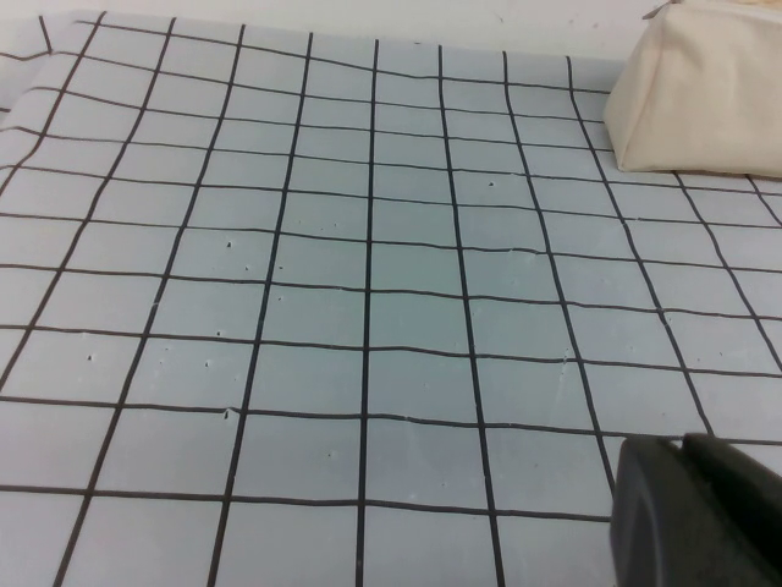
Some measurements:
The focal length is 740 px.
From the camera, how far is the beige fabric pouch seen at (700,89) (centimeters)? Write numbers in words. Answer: Fifty-six centimetres
